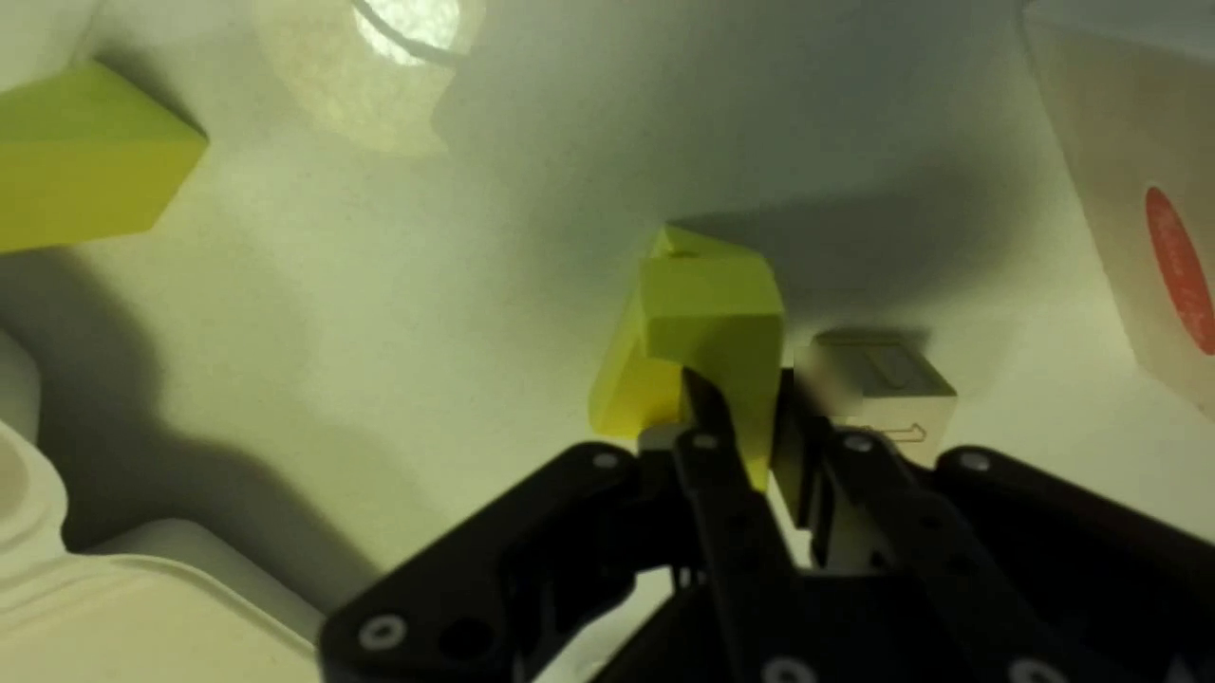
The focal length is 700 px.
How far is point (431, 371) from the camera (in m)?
0.195
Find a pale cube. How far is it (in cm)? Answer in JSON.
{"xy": [906, 416], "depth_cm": 18.4}
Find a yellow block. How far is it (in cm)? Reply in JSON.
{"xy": [712, 318], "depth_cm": 14.8}
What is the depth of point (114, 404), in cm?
18.9
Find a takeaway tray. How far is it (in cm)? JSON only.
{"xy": [160, 626], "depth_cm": 23.1}
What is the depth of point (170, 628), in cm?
23.2
